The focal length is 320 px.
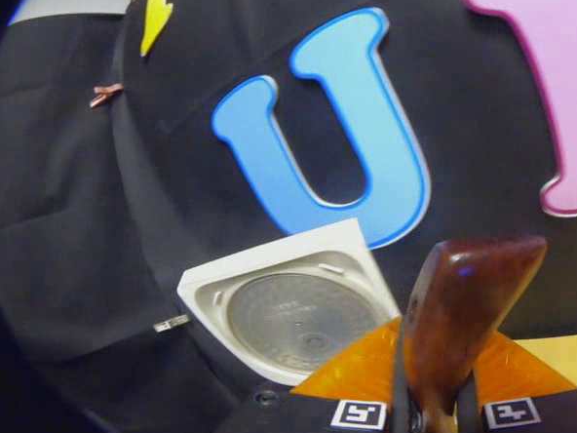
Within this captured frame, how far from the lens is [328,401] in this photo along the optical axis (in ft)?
0.25

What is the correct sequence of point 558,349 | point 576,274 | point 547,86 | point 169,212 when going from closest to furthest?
point 547,86, point 576,274, point 558,349, point 169,212

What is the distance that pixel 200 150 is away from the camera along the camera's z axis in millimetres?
530

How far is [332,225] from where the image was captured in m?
0.30

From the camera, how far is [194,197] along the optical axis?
0.62 m

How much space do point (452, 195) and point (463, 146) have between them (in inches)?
2.57

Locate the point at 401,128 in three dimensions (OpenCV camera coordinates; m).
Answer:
(0.111, -0.102, 0.289)

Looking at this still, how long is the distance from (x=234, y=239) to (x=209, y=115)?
0.25 metres

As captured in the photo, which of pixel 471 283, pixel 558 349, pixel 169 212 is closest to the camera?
pixel 471 283

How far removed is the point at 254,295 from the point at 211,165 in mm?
289

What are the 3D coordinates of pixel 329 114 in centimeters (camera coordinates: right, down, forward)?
(4.2, -12.9, 33.6)

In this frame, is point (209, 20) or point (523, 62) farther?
point (209, 20)

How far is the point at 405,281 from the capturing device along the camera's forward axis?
41.4 centimetres

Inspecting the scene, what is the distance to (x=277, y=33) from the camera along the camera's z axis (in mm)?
319

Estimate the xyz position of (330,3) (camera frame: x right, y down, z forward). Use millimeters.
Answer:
(18, -251, 261)

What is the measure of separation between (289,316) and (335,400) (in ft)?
0.87

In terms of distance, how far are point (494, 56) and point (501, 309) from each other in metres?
0.26

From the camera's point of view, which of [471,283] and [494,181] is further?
[494,181]

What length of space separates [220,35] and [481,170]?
410mm

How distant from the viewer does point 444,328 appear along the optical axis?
0.06 m

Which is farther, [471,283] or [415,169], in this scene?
[415,169]

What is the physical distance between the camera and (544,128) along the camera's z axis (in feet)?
0.64

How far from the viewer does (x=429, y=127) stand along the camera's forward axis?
270 mm
